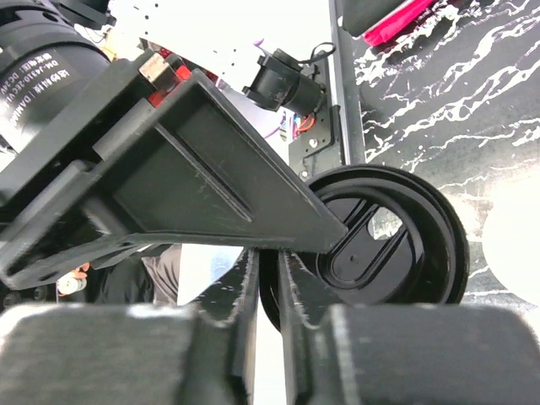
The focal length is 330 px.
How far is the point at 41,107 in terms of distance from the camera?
0.122m

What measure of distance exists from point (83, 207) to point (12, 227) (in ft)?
0.080

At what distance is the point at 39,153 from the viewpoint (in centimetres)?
11.1

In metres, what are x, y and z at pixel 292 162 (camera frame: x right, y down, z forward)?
(0.035, -0.080, 0.605)

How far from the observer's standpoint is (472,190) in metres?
0.352

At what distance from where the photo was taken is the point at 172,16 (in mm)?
409

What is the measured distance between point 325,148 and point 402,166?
149 mm

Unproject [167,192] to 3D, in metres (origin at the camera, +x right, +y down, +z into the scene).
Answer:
(-0.040, -0.005, 0.124)

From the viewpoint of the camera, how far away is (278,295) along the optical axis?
139 mm

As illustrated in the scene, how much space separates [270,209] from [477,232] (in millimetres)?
302

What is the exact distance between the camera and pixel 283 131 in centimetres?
65.2

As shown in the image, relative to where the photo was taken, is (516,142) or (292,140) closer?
(516,142)

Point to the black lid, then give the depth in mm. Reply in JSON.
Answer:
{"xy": [396, 245], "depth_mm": 160}

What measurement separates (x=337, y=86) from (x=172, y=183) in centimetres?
50.0

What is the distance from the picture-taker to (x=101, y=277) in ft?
3.425

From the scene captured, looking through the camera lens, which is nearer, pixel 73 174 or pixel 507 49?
pixel 73 174

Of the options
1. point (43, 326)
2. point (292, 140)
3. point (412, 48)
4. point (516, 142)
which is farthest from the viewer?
point (292, 140)

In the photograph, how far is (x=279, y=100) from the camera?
51.5 centimetres
